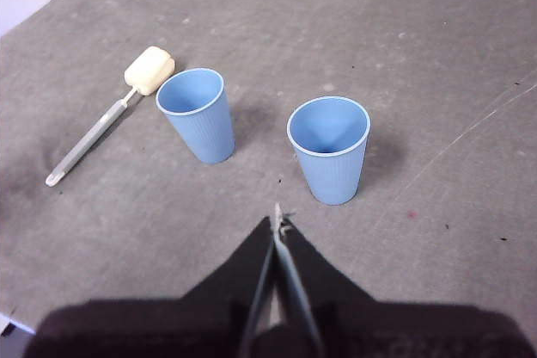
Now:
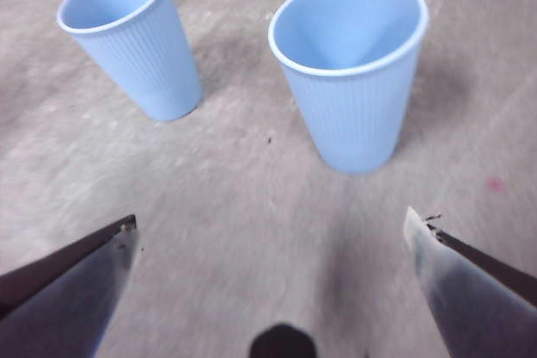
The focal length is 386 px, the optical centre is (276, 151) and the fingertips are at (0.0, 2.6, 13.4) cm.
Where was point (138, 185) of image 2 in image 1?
[195, 205]
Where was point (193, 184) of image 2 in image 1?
[232, 206]
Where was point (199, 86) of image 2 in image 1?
[233, 141]
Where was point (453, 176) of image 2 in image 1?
[388, 209]
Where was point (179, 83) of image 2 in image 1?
[223, 142]
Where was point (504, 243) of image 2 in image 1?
[412, 247]
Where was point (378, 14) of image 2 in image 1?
[346, 119]
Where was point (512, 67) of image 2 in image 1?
[432, 144]
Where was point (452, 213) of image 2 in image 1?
[385, 230]
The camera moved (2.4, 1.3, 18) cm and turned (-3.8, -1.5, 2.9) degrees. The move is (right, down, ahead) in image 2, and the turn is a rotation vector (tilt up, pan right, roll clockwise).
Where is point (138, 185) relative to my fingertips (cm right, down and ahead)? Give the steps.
In image 1: (195, 205)
Lens distortion: small
Corrected for the turn = (195, 205) rotated by (3.8, 1.5, -2.9) degrees = (208, 183)
Shift in x = 208 - 138 = 70 px
Pixels from centre = 208 - 276 = -68 px
Depth = (focal length · move right - pixels from centre · move ahead) / shift = (386 · 2.4 - (-68) · 18) / 70 = (926.4 - (-1224)) / 70 = 2150.4 / 70 = 30.7 cm
Right of the camera = (x - centre x) · depth / focal length = (138 - 276) · 30.7 / 386 = -11.0 cm
Down from the camera = (y - centre y) · depth / focal length = (185 - 151) · 30.7 / 386 = 2.7 cm
Offset = (right, down, depth) - fingertips = (-11.0, 2.7, 30.7) - (0.0, 2.6, 13.4) = (-11.0, 0.1, 17.3) cm
Between the fingers? no
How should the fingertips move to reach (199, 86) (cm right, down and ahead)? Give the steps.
In image 1: (233, 141)
Lens distortion: small
Corrected for the turn = (233, 141) rotated by (3.8, 1.5, -2.9) degrees = (242, 117)
Shift in x = 242 - 199 = 43 px
Pixels from centre = 242 - 276 = -34 px
Depth = (focal length · move right - pixels from centre · move ahead) / shift = (386 · 2.4 - (-34) · 18) / 43 = (926.4 - (-612)) / 43 = 1538.4 / 43 = 35.8 cm
Right of the camera = (x - centre x) · depth / focal length = (199 - 276) · 35.8 / 386 = -7.1 cm
Down from the camera = (y - centre y) · depth / focal length = (86 - 151) · 35.8 / 386 = -6.0 cm
Offset = (right, down, depth) - fingertips = (-7.1, -6.0, 35.8) - (0.0, 2.6, 13.4) = (-7.1, -8.6, 22.4) cm
Between the fingers? no
